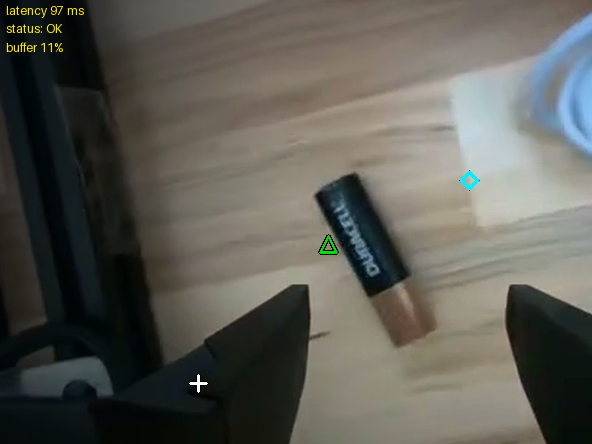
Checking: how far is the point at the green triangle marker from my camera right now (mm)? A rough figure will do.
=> 143 millimeters
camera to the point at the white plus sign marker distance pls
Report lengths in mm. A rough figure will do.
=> 65 millimeters
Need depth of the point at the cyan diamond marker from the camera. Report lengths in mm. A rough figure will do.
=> 129 millimeters
